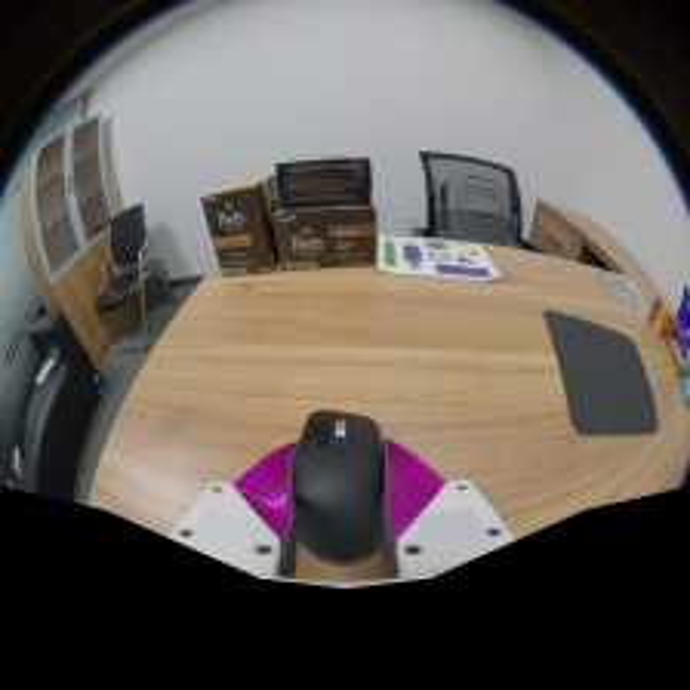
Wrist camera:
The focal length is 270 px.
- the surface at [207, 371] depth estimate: 11 in
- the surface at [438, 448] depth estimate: 8 in
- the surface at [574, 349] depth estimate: 10 in
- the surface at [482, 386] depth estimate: 9 in
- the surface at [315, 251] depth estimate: 15 in
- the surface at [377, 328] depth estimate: 12 in
